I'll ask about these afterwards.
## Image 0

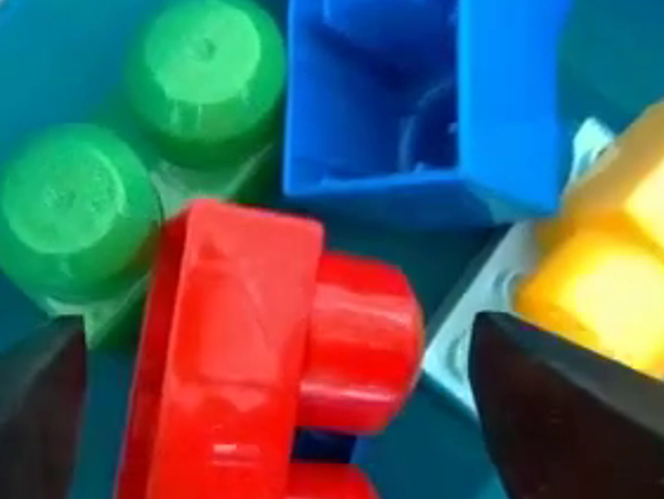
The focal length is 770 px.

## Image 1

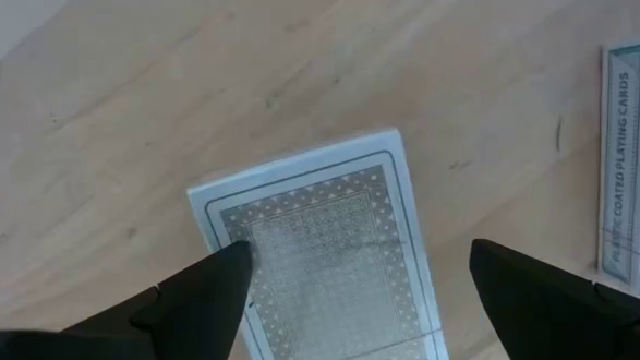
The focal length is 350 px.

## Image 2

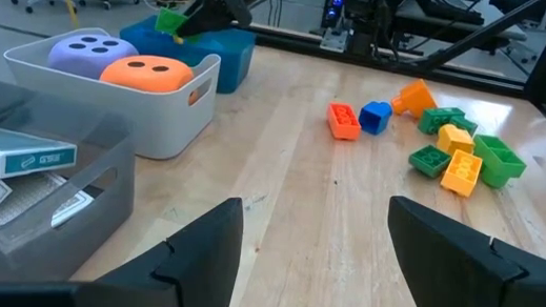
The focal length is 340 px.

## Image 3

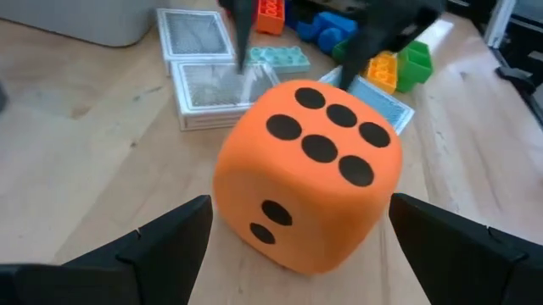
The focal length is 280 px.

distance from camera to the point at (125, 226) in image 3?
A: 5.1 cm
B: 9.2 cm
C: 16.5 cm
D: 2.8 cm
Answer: C
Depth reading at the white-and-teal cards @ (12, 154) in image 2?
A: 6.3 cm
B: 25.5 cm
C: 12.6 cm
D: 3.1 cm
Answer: B
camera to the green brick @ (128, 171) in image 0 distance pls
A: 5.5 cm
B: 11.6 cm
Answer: B
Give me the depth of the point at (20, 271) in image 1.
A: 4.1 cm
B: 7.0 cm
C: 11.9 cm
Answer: C
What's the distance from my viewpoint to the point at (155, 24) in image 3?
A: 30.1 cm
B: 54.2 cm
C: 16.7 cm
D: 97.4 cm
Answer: A
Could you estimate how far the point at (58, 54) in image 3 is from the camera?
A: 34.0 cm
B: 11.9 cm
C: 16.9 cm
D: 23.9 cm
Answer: D
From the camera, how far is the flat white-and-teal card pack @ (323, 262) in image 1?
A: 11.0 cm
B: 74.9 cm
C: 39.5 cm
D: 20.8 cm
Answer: A
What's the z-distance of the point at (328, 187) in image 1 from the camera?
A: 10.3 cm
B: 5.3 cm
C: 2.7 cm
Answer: A
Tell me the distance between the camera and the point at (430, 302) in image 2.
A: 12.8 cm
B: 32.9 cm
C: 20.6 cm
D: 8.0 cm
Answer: D
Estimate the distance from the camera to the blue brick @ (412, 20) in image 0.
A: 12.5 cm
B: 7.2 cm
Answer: A
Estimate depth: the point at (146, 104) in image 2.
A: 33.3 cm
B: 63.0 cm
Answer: A
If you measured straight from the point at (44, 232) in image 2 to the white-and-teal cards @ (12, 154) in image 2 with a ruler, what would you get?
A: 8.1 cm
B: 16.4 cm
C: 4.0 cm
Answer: A
